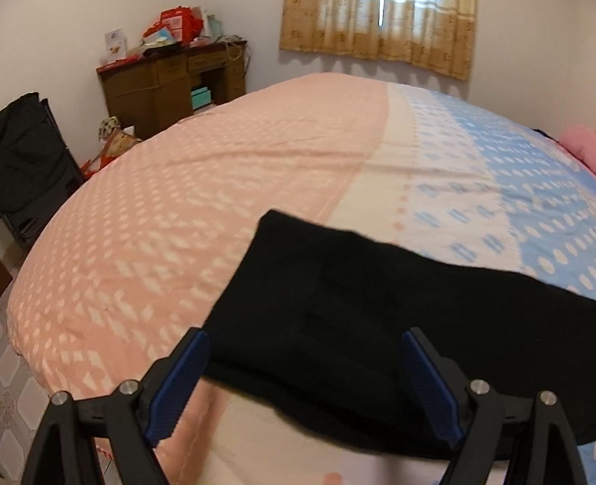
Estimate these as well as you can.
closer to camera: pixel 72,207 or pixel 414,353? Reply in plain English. Weighing pixel 72,207 against pixel 414,353 for camera distance, the nearer is pixel 414,353.
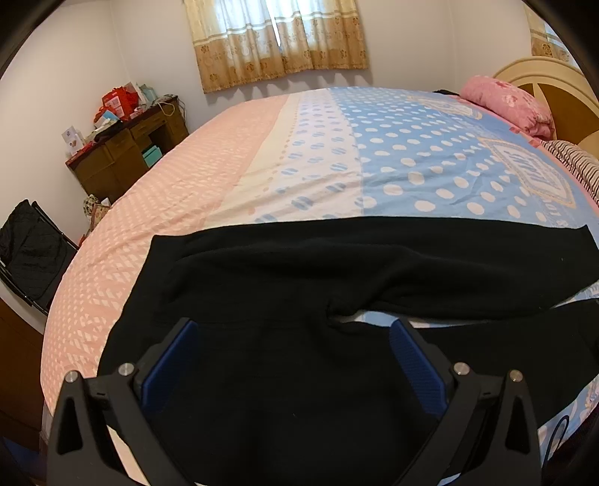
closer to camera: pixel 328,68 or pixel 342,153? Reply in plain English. Weighing pixel 328,68 against pixel 342,153 for camera distance, the nearer is pixel 342,153.
